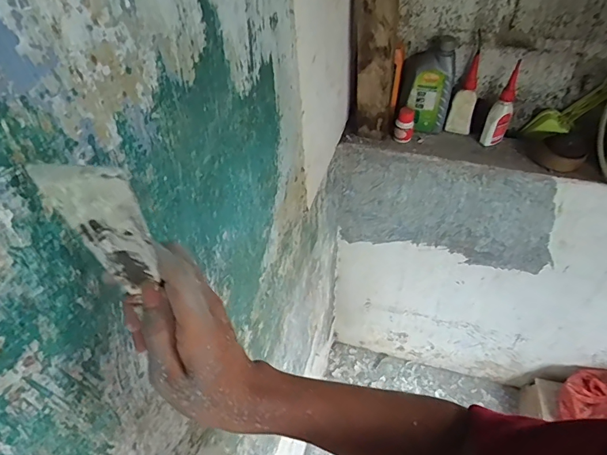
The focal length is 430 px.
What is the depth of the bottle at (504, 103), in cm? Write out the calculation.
Opposite edges: (521, 59), (482, 145)
Real size ≈ 19.9 cm
Size in the image = √((521 - 482)² + (145 - 59)²) = 94 px
Distance from the camera = focal length · real size / size in the image = 430 · 19.9 / 94 = 91.0 cm
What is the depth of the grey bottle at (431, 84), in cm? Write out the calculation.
Opposite edges: (439, 36), (424, 133)
Real size ≈ 21.4 cm
Size in the image = √((439 - 424)² + (133 - 36)²) = 98 px
Distance from the camera = focal length · real size / size in the image = 430 · 21.4 / 98 = 93.9 cm
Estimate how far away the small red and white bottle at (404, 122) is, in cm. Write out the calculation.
Opposite edges: (407, 106), (401, 143)
Real size ≈ 8.3 cm
Size in the image = √((407 - 401)² + (143 - 106)²) = 37 px
Distance from the camera = focal length · real size / size in the image = 430 · 8.3 / 37 = 96.5 cm
